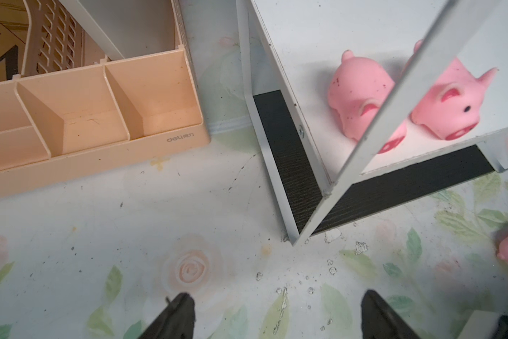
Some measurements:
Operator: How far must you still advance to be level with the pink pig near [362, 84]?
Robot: 2.1 inches
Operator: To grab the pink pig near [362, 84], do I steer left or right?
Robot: right
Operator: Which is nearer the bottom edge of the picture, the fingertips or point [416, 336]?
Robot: point [416, 336]
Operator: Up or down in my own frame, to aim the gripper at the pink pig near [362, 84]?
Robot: up
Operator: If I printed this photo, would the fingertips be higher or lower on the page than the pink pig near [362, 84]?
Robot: lower
